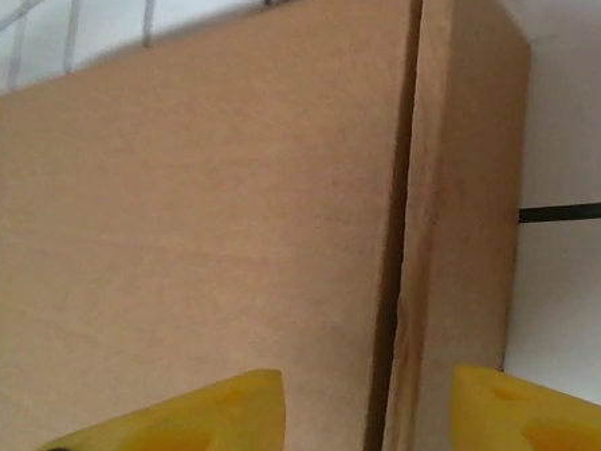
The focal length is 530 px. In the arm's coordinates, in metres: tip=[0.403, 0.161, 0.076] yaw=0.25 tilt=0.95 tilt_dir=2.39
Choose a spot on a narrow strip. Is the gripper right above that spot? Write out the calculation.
Narrow strip: at (463, 208)
Spot straight below the gripper: (415, 390)
Error right in the picture ~ 0.008 m
Error up in the picture ~ 0.038 m
Picture right, in the arm's axes = (cos(yaw), sin(yaw)) = (cos(0.25), sin(0.25)) = (0.969, 0.247)
Picture up, in the arm's axes = (-sin(yaw), cos(yaw)) = (-0.247, 0.969)
Move = error right * picture right + error up * picture up = 0.008 * (0.969, 0.247) + 0.038 * (-0.247, 0.969) = (-0.002, 0.039) m
Goal = tip + move = (0.403, 0.161) + (-0.002, 0.039) = (0.401, 0.200) m
Length of the move = sqrt((-0.002)**2 + 0.039**2) = 0.039 m
Lined up (within 0.02 m)? 0.039 >= 0.02, so no
